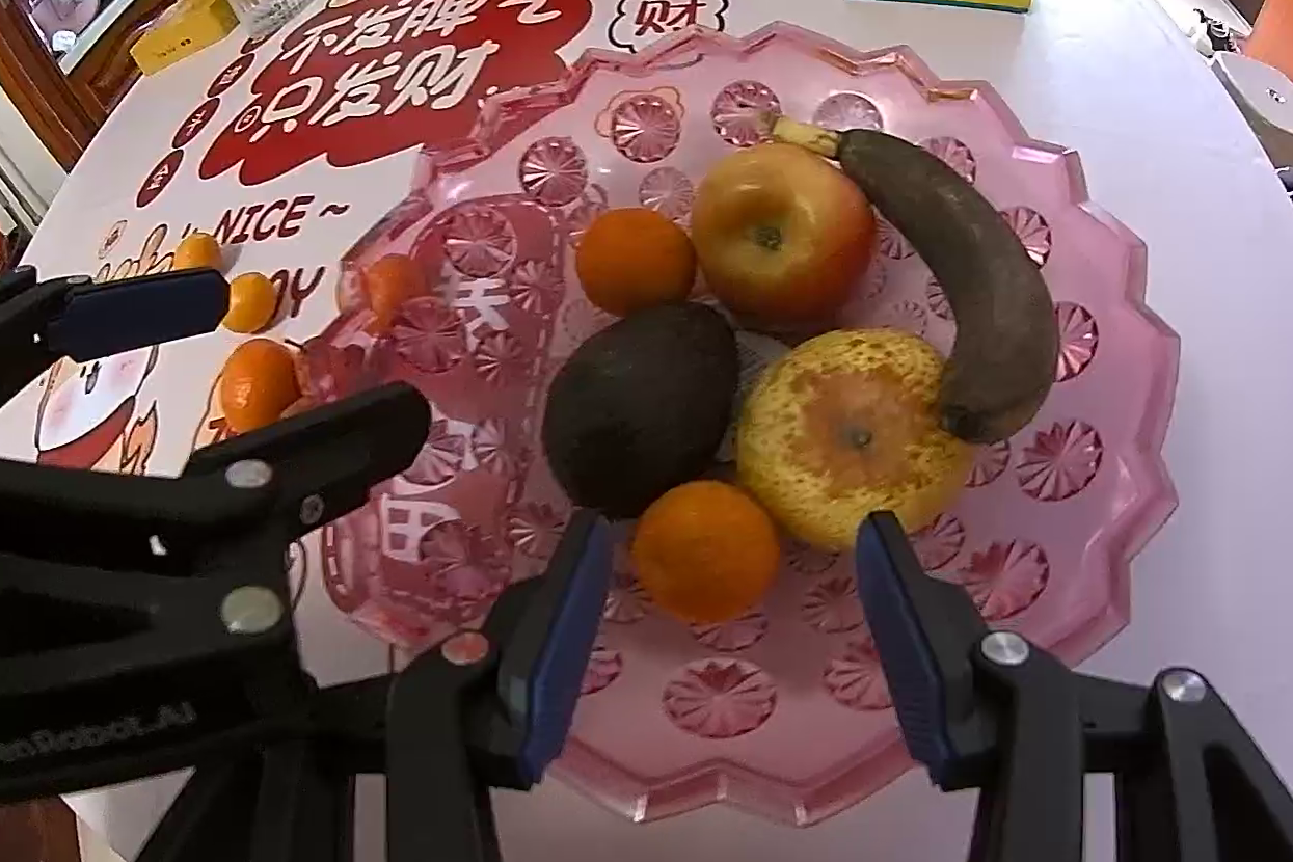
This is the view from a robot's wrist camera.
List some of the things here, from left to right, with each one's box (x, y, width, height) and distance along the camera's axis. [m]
- orange tangerine: [223, 272, 55, 61]; 0.251 m
- pink glass fruit plate: [308, 25, 871, 799]; 0.219 m
- dark avocado: [541, 303, 197, 214]; 0.179 m
- orange tangerine: [630, 481, 150, 143]; 0.158 m
- red apple: [691, 143, 185, 185]; 0.202 m
- brown banana: [771, 116, 287, 327]; 0.149 m

